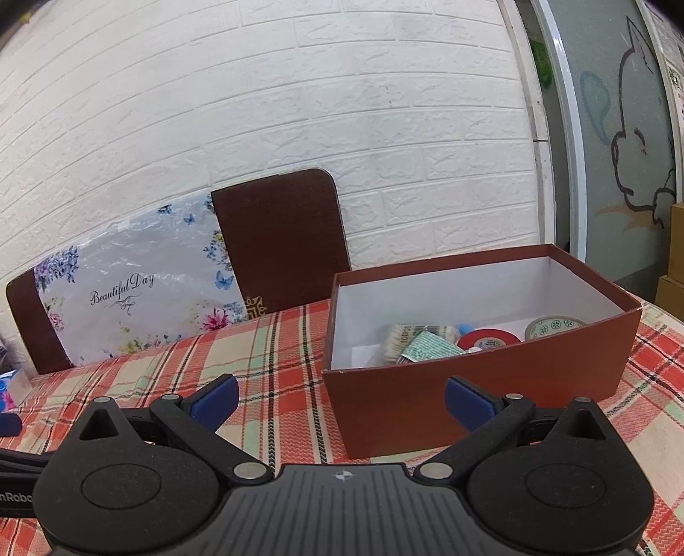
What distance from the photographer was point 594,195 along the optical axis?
23.87 inches

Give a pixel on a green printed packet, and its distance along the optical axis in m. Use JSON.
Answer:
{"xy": [430, 349], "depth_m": 0.257}

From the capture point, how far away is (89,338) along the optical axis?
0.496 m

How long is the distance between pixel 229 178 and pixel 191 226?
0.104m

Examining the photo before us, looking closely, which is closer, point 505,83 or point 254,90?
point 254,90

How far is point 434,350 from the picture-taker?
0.255 meters

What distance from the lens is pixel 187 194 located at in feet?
1.563

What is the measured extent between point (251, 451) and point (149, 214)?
42.6 cm

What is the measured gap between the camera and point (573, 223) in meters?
0.622

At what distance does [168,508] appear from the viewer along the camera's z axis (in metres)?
0.040

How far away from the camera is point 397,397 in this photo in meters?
0.209

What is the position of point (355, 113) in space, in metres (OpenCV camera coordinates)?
(0.016, -0.325, 0.484)

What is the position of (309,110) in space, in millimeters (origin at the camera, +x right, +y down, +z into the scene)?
(-62, -323, 469)

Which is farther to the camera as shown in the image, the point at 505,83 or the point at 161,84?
the point at 505,83

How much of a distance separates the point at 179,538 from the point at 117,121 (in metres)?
0.643

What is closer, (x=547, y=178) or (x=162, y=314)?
(x=162, y=314)

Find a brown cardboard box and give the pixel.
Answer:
[482, 381]

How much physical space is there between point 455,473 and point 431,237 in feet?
1.897

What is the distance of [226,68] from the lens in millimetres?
409
